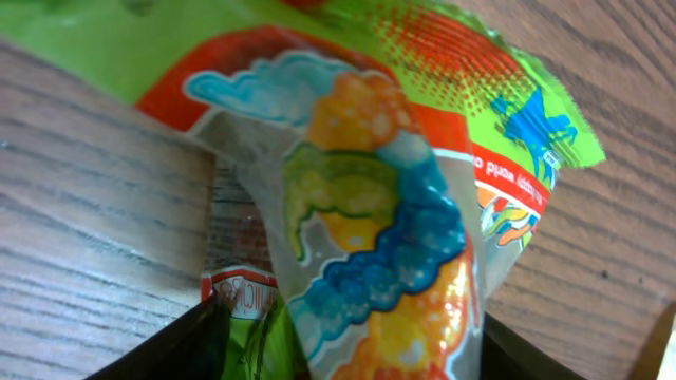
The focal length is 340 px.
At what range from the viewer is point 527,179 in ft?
0.31

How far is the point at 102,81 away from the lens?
0.08m

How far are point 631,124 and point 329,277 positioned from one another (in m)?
0.14

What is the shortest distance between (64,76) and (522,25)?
12.4 cm

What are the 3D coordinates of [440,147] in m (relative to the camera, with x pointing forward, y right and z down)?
(0.065, 0.020, -0.008)

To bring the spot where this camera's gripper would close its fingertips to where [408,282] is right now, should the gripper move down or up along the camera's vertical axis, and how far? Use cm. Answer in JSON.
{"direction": "up", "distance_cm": 1.9}

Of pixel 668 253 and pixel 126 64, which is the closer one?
pixel 126 64

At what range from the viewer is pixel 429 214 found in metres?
0.06

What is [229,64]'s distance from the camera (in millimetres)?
71

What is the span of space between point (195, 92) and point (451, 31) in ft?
0.20

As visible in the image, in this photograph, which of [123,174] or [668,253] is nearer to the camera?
[123,174]

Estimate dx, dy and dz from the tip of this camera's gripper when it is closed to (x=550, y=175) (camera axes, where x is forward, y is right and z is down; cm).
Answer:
(1.1, 6.7, -3.9)

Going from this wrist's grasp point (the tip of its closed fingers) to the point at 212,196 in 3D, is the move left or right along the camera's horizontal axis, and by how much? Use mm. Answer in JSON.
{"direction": "left", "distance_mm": 34}

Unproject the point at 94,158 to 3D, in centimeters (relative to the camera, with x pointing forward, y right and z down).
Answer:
(8.4, -6.0, -0.7)

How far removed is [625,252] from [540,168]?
92 mm

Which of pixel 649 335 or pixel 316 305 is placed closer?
pixel 316 305

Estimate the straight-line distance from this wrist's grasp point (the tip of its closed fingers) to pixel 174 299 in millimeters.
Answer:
48

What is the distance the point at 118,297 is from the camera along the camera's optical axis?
0.10 metres

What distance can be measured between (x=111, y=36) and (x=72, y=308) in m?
0.07

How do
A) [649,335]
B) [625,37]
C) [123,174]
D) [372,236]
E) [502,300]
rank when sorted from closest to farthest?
1. [372,236]
2. [123,174]
3. [625,37]
4. [502,300]
5. [649,335]

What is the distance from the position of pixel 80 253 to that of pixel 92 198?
0.02 m

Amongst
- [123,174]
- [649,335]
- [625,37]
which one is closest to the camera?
[123,174]

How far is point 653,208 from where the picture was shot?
14.6 centimetres

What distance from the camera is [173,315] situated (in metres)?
0.10

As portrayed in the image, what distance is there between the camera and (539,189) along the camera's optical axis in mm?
99

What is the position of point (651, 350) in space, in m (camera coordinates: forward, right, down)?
(0.178, 0.165, 0.085)

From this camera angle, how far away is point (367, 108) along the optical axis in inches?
2.41
